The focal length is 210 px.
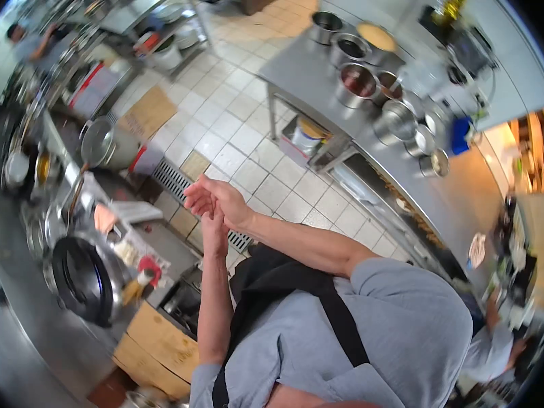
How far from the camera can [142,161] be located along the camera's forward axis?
4.824 ft

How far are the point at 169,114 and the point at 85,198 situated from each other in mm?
1090

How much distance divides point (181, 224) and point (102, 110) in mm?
1399

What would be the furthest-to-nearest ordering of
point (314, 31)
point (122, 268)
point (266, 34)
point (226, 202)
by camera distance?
point (266, 34)
point (122, 268)
point (314, 31)
point (226, 202)

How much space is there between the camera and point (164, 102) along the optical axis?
1.498 metres

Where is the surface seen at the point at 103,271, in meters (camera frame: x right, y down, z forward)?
(-0.794, 0.327, 0.714)

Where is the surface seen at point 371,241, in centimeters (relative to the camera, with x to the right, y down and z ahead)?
(82.2, 30.6, 157.5)

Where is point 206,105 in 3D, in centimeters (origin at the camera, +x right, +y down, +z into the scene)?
(-52.5, -80.3, 150.5)

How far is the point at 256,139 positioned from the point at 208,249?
1206mm

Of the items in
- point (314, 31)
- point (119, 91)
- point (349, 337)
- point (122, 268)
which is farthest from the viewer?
point (119, 91)

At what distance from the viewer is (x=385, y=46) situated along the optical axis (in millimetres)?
606

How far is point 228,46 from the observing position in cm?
144.8

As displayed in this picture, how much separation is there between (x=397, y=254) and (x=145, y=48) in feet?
8.316

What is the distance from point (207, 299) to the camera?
1.424 feet

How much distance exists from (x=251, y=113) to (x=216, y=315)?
4.733 ft

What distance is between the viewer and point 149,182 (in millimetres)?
1482

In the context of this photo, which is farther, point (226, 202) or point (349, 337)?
point (226, 202)

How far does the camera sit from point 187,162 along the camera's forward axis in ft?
4.955

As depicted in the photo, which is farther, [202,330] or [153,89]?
[153,89]

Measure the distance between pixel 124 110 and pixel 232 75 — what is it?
1060 mm

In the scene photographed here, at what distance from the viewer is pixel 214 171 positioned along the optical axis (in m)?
1.503

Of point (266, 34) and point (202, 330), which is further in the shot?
point (266, 34)

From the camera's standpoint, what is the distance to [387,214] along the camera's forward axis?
121.2 cm
